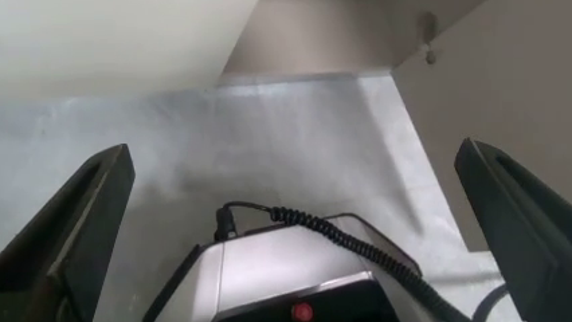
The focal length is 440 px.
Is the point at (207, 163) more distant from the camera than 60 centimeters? yes
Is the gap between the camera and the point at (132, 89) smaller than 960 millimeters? yes
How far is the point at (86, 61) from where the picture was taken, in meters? 0.571
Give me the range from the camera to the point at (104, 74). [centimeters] 62.3
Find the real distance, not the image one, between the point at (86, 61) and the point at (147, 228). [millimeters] 324
